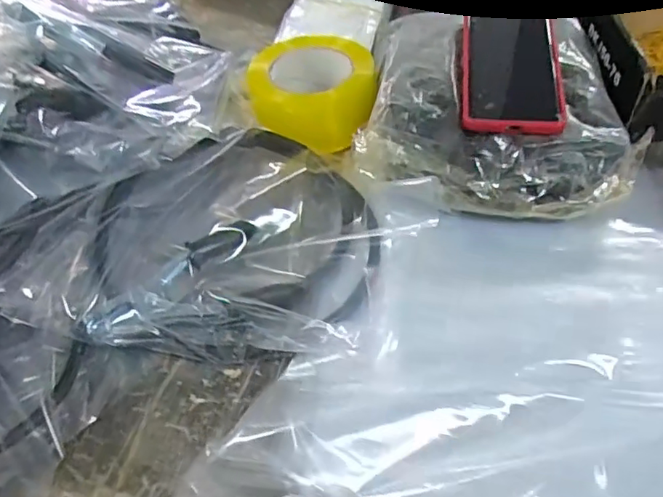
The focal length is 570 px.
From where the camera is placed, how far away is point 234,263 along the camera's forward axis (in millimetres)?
424

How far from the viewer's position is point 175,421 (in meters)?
0.367

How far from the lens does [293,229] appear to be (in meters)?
0.451

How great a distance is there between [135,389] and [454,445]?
0.212m

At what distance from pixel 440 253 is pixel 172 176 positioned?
22.5cm

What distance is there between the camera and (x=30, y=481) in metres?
0.335

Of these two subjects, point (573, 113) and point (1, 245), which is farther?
point (573, 113)

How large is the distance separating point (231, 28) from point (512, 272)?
0.455 m

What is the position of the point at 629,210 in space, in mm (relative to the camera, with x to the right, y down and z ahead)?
(237, -30, 451)

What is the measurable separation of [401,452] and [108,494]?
0.179 metres

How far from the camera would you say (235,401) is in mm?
374

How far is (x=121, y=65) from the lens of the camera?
0.467m

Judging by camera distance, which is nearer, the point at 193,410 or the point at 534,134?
the point at 193,410

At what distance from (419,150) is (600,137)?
0.139 m

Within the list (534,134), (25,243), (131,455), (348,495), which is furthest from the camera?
(534,134)

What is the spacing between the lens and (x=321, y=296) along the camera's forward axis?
0.413 metres

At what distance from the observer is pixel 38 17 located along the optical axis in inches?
17.94

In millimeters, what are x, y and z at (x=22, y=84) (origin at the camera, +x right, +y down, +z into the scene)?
(-239, -127, 437)

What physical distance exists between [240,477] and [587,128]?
14.18 inches

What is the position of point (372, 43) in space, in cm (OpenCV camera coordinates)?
(4.3, -21.5, 59.3)

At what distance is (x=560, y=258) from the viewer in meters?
0.429

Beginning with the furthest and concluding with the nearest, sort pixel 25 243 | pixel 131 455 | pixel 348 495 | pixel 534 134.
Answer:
1. pixel 534 134
2. pixel 25 243
3. pixel 131 455
4. pixel 348 495

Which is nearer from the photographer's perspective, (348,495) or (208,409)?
(348,495)
